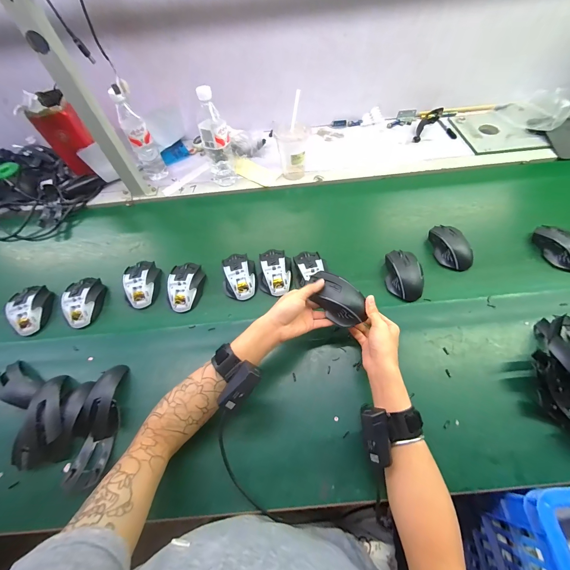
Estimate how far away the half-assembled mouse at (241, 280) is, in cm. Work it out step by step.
Endpoints: (239, 254), (239, 300)
Physical size: about 10.1 cm
Size in the image = 300 - 254 = 46 px
Focal length: about 270 px
Depth = focal length * physical size / size in the image = 270 * 10.1 / 46 = 59.3 cm
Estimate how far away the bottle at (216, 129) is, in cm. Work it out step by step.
Endpoints: (204, 85), (225, 186)
Physical size: about 26.7 cm
Size in the image = sqrt((225 - 204)^2 + (186 - 85)^2) = 103 px
Depth = focal length * physical size / size in the image = 270 * 26.7 / 103 = 70.0 cm
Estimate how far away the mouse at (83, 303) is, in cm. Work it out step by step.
Endpoints: (84, 278), (83, 328)
Physical size: about 10.7 cm
Size in the image = sqrt((84 - 83)^2 + (328 - 278)^2) = 50 px
Depth = focal length * physical size / size in the image = 270 * 10.7 / 50 = 57.8 cm
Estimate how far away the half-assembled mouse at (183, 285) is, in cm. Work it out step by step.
Endpoints: (186, 263), (186, 312)
Physical size: about 10.7 cm
Size in the image = 312 - 263 = 49 px
Depth = focal length * physical size / size in the image = 270 * 10.7 / 49 = 59.0 cm
